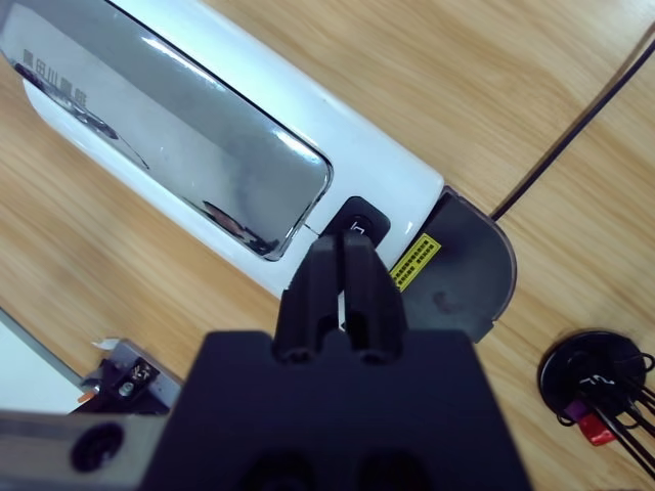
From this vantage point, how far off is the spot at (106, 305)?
405 mm
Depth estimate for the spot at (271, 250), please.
127 mm
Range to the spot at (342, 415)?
45 mm
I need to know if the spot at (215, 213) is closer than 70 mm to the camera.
no
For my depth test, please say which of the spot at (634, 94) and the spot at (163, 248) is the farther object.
the spot at (163, 248)
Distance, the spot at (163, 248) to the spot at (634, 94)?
522 mm
